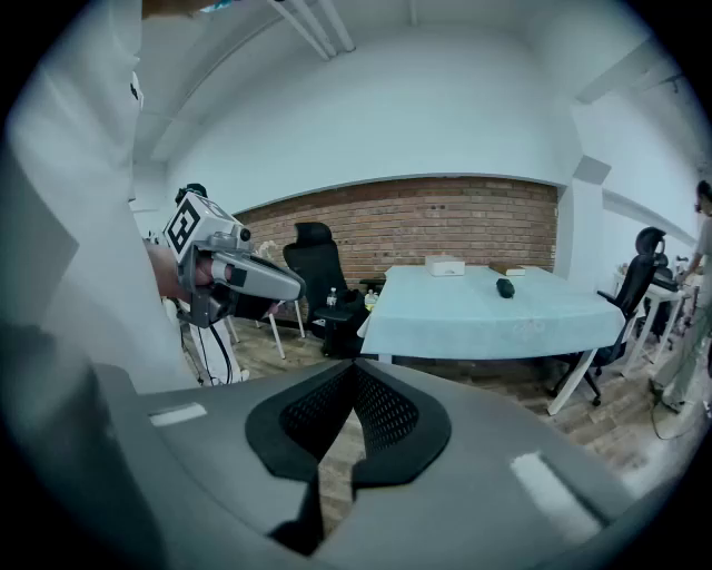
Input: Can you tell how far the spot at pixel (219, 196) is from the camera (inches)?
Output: about 62.2 in
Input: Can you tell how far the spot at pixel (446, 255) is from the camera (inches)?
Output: about 49.0 in
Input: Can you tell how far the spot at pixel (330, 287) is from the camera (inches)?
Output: about 50.0 in
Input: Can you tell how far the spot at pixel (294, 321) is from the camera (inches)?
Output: about 72.8 in
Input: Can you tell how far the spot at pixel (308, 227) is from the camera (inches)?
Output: about 44.3 in
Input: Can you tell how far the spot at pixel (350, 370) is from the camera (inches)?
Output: about 4.0 in
